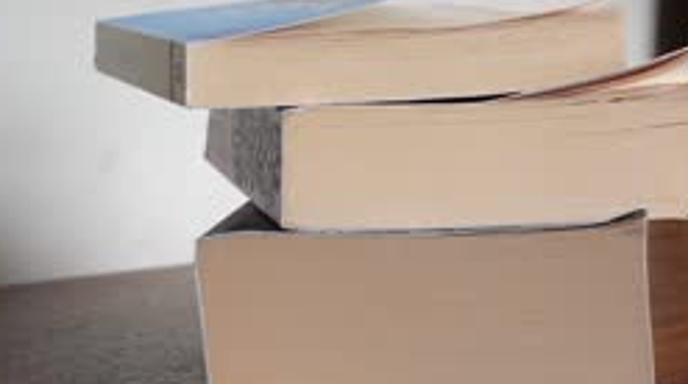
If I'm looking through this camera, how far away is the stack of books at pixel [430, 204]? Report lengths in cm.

82.4 cm

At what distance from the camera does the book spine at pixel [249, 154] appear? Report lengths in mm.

854 mm

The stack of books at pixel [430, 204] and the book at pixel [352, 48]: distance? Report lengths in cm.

4.9 cm

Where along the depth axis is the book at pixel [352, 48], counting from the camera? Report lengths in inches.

32.0 in

